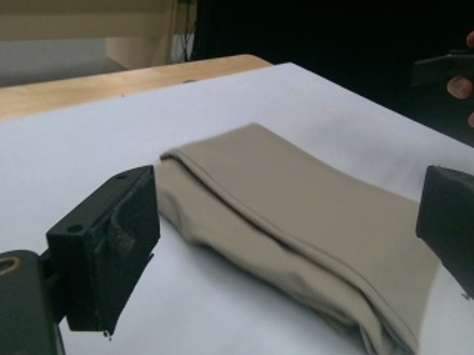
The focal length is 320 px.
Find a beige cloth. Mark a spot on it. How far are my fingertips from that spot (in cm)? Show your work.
Where the fingertips would meet: at (283, 183), depth ~ 11.2 cm
Beige cloth: at (313, 228), depth ~ 27.6 cm
Ahead = object depth - fingertip depth = 27.6 - 11.2 = 16.4 cm
Right of the fingertips ~ 4.0 cm
Down from the fingertips ~ 4.2 cm
Straight-line distance = sqrt(ahead**2 + right**2 + down**2) = sqrt(16.4**2 + 4.0**2 + 4.2**2) = 17.4 cm
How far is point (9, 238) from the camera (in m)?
0.20
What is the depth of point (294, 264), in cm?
23.7
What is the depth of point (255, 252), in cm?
23.7
